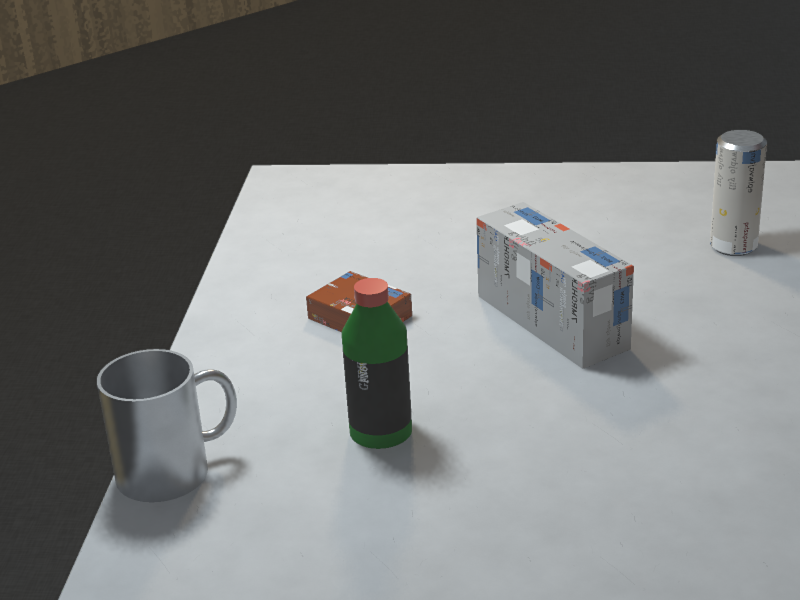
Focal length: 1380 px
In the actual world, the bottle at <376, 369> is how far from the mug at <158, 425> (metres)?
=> 0.20 meters.
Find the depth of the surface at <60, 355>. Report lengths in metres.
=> 2.80 meters.
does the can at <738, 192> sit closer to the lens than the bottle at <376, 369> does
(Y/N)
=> N.
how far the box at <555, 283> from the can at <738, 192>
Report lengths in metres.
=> 0.28 meters.
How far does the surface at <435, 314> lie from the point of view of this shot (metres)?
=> 1.47 meters.
